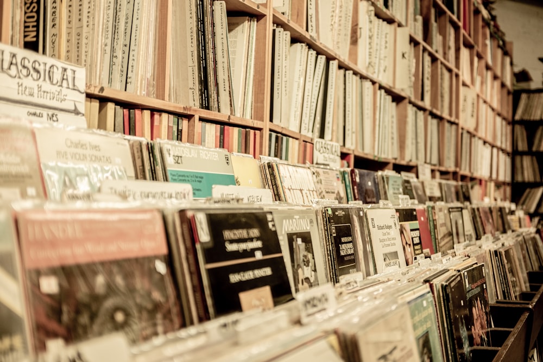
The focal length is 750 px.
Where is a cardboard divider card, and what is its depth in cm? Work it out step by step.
Pixel: (146, 190)
Edges: (100, 187), (191, 192)
Size in pixels = √((191 - 100)² + (192 - 187)²) = 91 px
True size ≈ 23.4 cm
Distance from the camera = focal length × true size / size in pixels = 750 × 23.4 / 91 = 192.9 cm
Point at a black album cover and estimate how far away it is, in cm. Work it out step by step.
Pixel: (240, 260)
Edges: (219, 210), (260, 307)
Size in pixels = √((260 - 219)² + (307 - 210)²) = 105 px
True size ≈ 26.0 cm
Distance from the camera = focal length × true size / size in pixels = 750 × 26.0 / 105 = 185.7 cm
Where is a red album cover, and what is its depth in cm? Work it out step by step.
Pixel: (96, 275)
Edges: (21, 254), (176, 296)
Size in pixels = √((176 - 21)² + (296 - 254)²) = 161 px
True size ≈ 32.9 cm
Distance from the camera = focal length × true size / size in pixels = 750 × 32.9 / 161 = 153.3 cm
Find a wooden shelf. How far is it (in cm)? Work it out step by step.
Pixel: (168, 107)
Edges: (86, 89), (262, 126)
Size in pixels = √((262 - 86)² + (126 - 89)²) = 180 px
True size ≈ 61.3 cm
Distance from the camera = focal length × true size / size in pixels = 750 × 61.3 / 180 = 255.4 cm
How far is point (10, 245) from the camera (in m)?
1.434
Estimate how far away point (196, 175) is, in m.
2.272
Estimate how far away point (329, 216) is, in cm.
240.9
